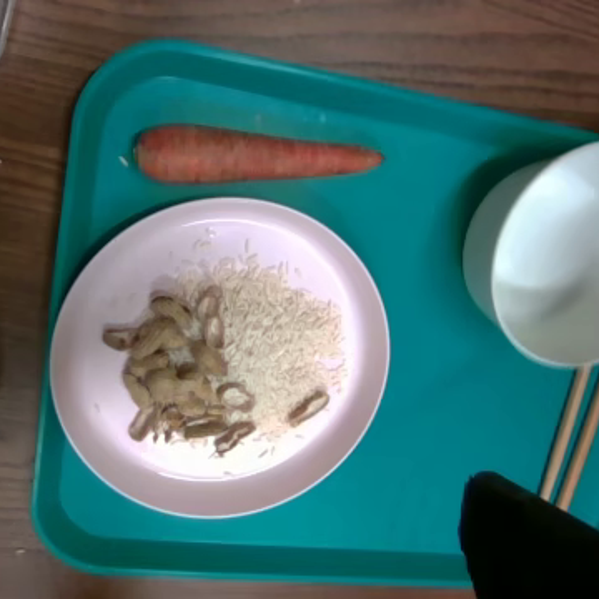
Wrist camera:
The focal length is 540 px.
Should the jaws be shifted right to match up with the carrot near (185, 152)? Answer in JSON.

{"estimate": false}

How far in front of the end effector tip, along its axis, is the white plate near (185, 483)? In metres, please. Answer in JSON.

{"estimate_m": 0.172}

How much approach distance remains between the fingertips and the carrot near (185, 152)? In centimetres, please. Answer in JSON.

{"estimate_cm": 19.0}

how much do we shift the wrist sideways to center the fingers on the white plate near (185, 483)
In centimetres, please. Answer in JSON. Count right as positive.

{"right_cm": -2.2}

